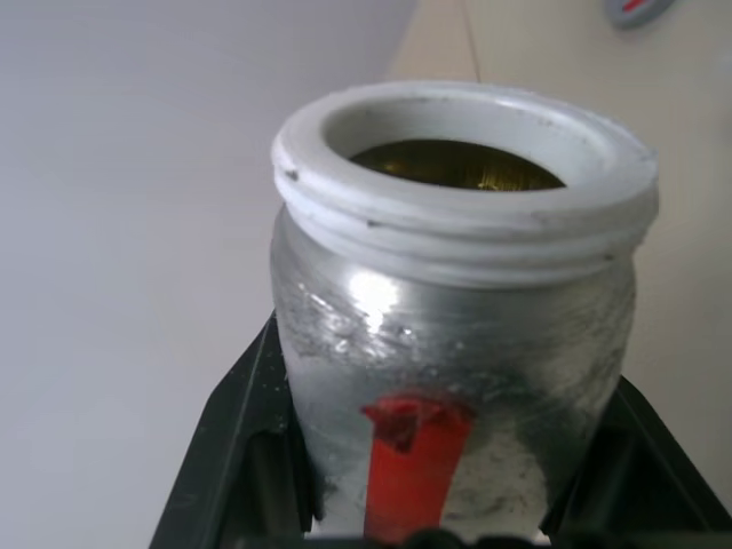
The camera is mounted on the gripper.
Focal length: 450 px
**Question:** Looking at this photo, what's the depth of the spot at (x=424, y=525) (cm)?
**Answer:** 6.1 centimeters

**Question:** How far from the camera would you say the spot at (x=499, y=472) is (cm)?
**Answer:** 5.9 centimeters

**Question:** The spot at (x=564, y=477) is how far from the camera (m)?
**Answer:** 0.064 meters

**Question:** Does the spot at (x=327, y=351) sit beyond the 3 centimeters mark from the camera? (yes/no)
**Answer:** Yes

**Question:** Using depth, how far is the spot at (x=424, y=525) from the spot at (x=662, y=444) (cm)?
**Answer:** 3.5 centimeters

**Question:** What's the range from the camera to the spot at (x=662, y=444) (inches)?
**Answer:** 2.4 inches

